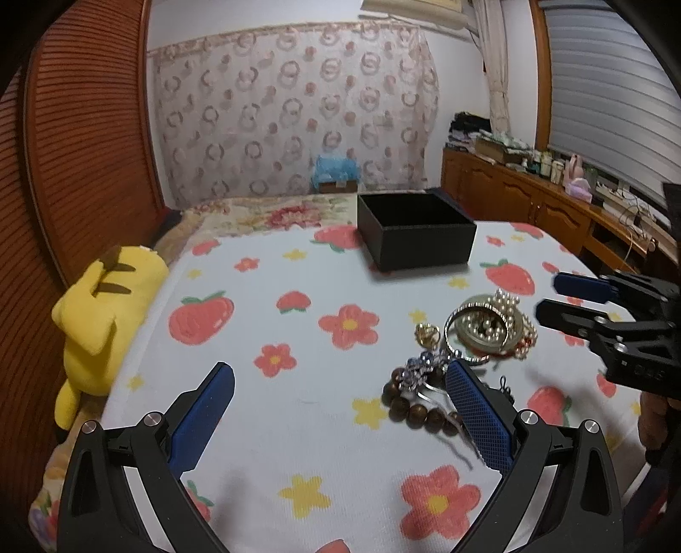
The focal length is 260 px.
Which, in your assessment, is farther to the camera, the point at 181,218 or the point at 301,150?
the point at 301,150

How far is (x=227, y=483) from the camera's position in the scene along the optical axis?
126 millimetres

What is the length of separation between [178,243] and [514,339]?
1.073 metres

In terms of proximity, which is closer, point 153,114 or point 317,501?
point 317,501

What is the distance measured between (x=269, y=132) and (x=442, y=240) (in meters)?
1.962

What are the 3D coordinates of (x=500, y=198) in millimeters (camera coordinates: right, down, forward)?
(1083, -619, 1452)

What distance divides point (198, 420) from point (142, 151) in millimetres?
1309

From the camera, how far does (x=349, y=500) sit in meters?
0.122

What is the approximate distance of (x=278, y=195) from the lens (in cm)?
205.0

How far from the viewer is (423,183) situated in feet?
6.944

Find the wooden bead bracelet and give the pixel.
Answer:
(405,405)

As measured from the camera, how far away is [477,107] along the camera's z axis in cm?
171.5

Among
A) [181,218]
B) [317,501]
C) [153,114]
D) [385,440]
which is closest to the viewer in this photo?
[317,501]

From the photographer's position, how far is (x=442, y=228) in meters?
0.283

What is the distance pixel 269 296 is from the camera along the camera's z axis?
0.917 ft

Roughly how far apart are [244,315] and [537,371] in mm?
295

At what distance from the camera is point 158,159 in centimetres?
159.6

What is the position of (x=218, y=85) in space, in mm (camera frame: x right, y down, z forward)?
(-936, -1561, 1383)
